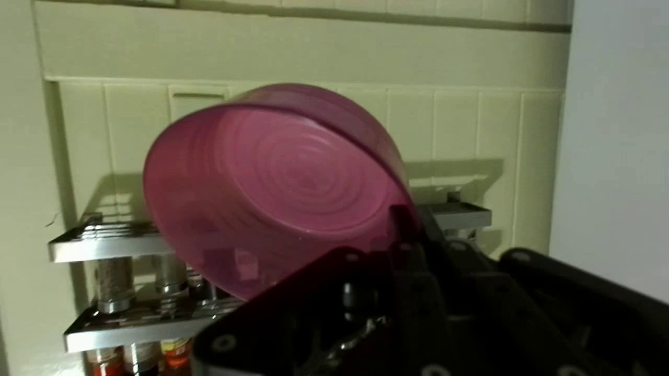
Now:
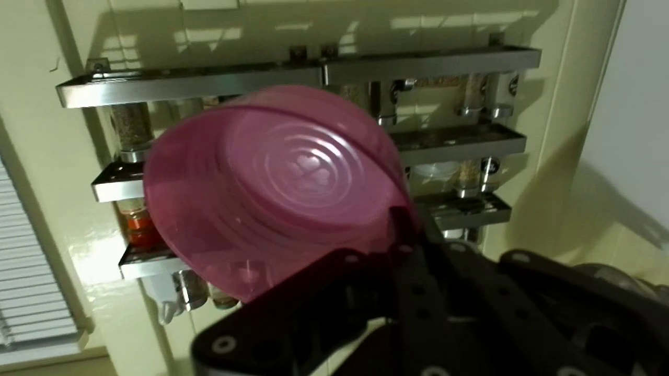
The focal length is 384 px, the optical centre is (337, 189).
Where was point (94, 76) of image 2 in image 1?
[86, 228]
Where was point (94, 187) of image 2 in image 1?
[65, 337]
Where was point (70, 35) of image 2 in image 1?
[72, 194]
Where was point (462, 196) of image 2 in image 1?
hidden
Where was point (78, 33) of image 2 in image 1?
[79, 192]
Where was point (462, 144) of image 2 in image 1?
hidden
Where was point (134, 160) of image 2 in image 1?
[110, 310]
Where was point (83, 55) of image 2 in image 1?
[80, 210]
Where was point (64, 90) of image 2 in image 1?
[55, 246]
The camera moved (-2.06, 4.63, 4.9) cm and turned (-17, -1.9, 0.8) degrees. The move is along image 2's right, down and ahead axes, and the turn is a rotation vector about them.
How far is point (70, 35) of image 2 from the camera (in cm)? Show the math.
Match in image 1: (72, 194)
Lens distortion: small
Corrected for the turn = (72, 194) rotated by (17, 1.9, -0.8) degrees = (80, 82)
Shift in y = 82 - 35 = 47 px
Pixels from centre = 82 - 189 = -107 px
Depth = (focal length × move down - pixels from centre × move ahead) / shift = (384 × 4.63 - (-107) × 4.9) / 47 = (1777.92 - (-524.3)) / 47 = 2302.22 / 47 = 49.0 cm
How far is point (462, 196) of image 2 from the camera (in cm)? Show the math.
Match in image 1: hidden, so can't triangulate
Estimated depth ≈ 69.0 cm
